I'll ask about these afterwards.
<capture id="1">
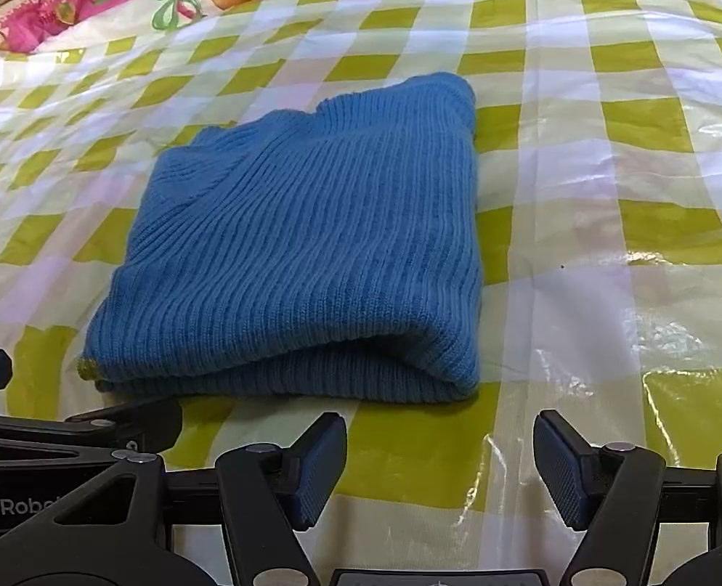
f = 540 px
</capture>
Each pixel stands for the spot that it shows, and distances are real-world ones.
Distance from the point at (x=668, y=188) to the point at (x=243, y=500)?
27.0 centimetres
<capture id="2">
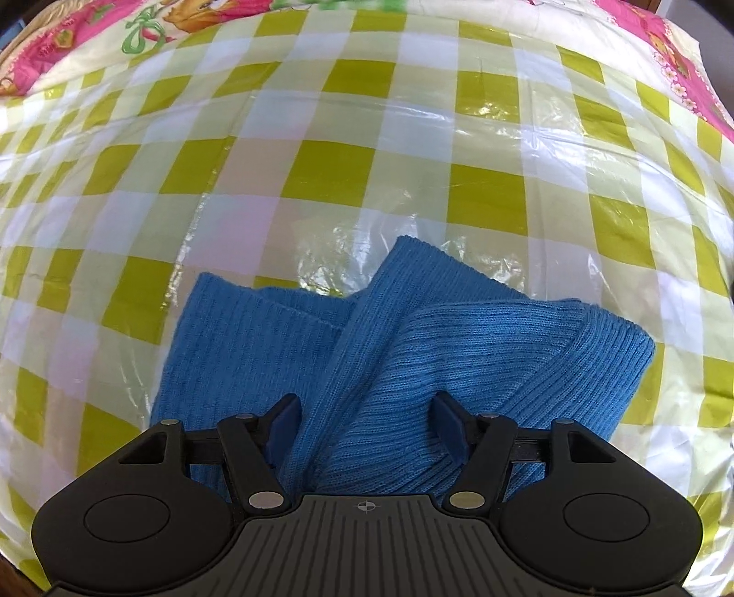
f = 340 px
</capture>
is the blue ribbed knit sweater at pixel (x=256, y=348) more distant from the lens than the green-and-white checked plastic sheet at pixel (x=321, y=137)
no
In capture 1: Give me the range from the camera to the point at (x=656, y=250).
22.1 centimetres
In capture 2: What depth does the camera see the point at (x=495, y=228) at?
20.7 centimetres
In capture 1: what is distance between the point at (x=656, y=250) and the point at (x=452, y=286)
10.2 centimetres
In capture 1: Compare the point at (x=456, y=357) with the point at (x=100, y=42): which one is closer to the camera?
the point at (x=456, y=357)
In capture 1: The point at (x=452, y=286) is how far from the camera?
20.7 centimetres
